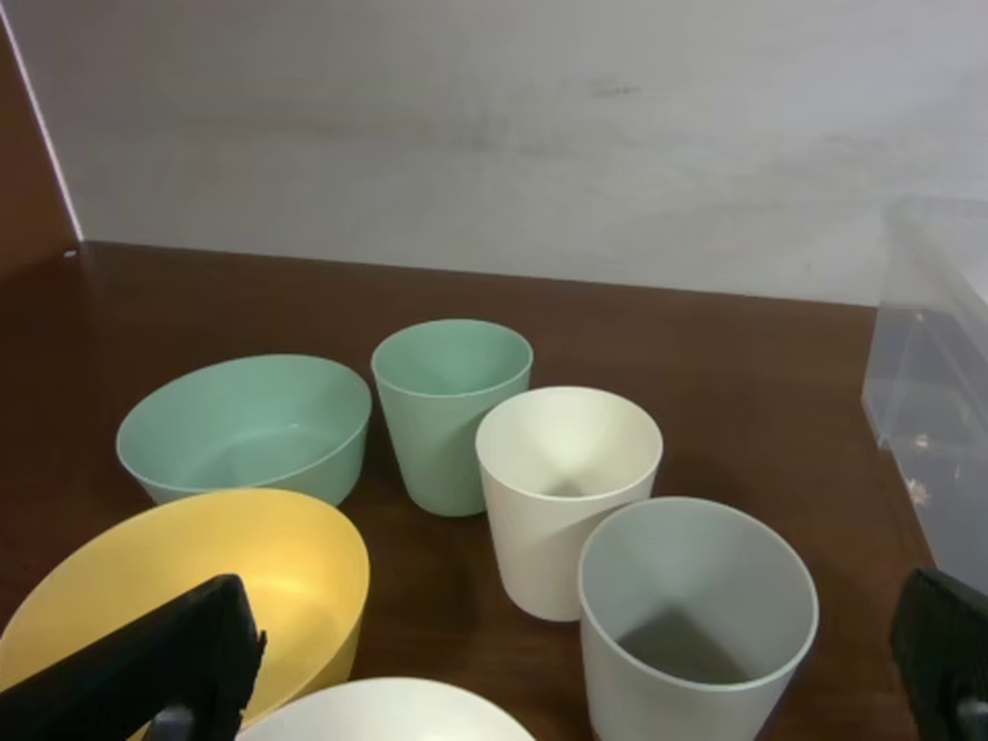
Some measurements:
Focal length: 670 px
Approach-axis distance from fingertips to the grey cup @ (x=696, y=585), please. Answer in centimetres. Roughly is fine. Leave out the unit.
13

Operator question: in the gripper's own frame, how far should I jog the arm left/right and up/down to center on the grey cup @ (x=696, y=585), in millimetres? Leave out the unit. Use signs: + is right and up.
45, -117

